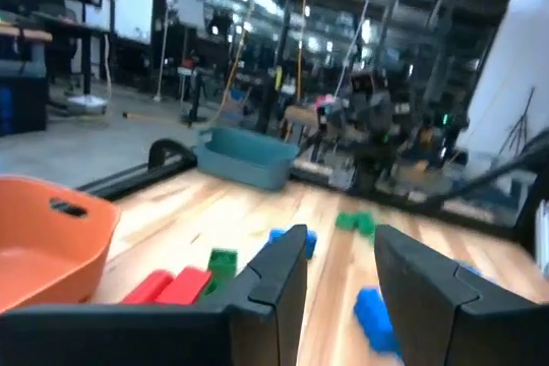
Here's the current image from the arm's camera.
To be level with the blue block at (370, 309), the gripper must still advance 7.3 in.
Taken left-right from the claw, the blue block at (370, 309) is located 2.1 in to the right.
To line up with the orange bin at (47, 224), the gripper must shift left.
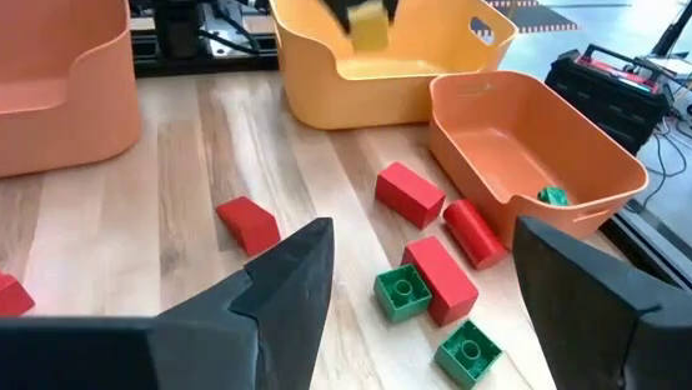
To be level with the orange bin at (517, 144), the gripper must still advance 14.9 in.
Taken left-right from the claw, the orange bin at (517, 144) is located 5.9 in to the right.
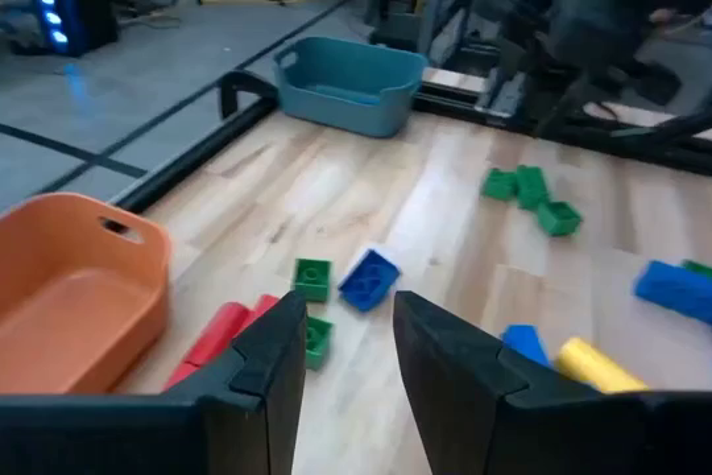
To be level with the blue block at (375, 275), the gripper must still advance 9.7 in.
Taken left-right from the claw, the blue brick at (673, 288) is located 12.4 in to the right.
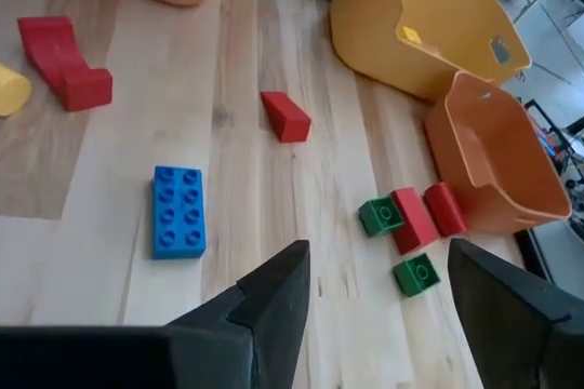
To be level with the blue block, the gripper must still advance 5.3 in.
Taken left-right from the claw, the blue block is located 5.1 in to the left.
